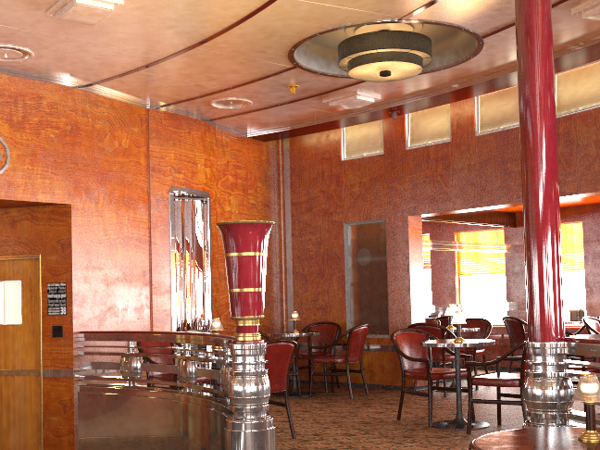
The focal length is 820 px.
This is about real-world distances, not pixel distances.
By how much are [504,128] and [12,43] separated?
4969 millimetres

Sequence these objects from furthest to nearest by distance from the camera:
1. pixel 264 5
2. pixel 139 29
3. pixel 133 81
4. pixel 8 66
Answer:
pixel 133 81 > pixel 8 66 > pixel 139 29 > pixel 264 5

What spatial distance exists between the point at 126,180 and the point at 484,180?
3801 millimetres

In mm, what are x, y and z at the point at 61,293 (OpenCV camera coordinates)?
(-2208, 631, 7582)

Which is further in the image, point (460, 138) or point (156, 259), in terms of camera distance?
point (460, 138)

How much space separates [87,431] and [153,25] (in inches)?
145

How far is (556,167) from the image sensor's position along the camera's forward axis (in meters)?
4.70

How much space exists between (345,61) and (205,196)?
9.56ft

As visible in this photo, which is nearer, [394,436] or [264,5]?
[264,5]

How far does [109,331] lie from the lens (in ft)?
24.5

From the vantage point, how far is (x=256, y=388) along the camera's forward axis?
202 inches

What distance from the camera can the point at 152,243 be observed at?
28.1ft

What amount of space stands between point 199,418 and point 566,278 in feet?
21.9

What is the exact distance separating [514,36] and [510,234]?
17.5ft

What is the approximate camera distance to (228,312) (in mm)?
9735

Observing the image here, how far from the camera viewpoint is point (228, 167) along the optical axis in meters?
9.95

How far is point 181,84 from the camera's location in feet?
26.1

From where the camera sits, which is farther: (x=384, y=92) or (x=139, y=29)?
(x=384, y=92)

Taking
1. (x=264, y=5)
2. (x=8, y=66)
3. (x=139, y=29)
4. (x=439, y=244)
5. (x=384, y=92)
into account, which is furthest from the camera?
(x=439, y=244)

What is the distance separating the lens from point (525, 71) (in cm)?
474

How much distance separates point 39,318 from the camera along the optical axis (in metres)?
7.72

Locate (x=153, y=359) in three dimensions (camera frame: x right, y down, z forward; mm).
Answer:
(-1364, 1253, 7589)

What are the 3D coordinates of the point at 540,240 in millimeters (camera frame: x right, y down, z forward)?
(1355, 87, 4633)
